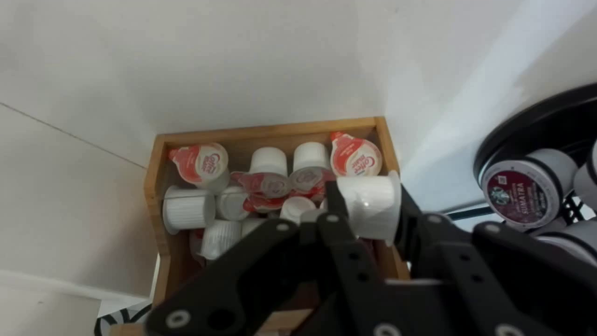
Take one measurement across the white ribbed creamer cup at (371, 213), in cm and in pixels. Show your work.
Actual size ≈ 3.0 cm
Edges: (367, 176), (375, 239)
Size in pixels = sqrt((375 - 367)^2 + (239 - 176)^2) = 64 px
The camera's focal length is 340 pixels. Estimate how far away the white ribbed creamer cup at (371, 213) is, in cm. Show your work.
Depth = focal length * actual size / size in pixels = 340 * 3.0 / 64 = 15.9 cm
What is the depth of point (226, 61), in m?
0.203
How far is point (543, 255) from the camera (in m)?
0.105
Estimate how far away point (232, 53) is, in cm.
20.0
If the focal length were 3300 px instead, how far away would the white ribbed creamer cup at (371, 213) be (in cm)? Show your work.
Depth = focal length * actual size / size in pixels = 3300 * 3.0 / 64 = 154.7 cm
